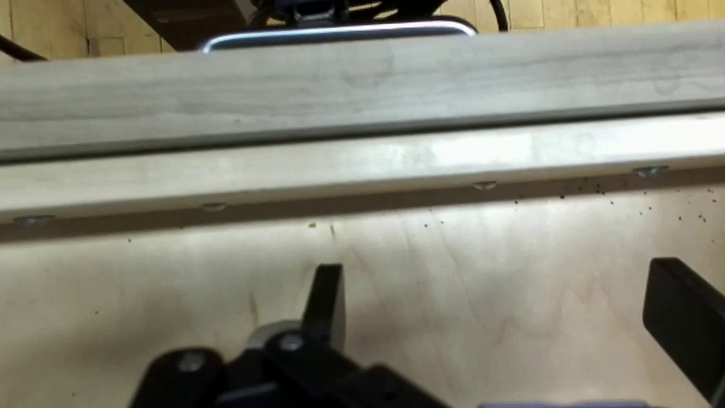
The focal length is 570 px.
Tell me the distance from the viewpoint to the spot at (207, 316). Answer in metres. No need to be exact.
about 0.24 m
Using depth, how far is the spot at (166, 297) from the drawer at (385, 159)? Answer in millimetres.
about 136 mm
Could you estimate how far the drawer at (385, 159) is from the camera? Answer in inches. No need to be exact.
about 6 in
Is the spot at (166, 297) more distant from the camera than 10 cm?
yes
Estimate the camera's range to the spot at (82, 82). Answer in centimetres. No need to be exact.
about 13 cm
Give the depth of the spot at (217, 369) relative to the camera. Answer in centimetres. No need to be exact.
about 11 cm
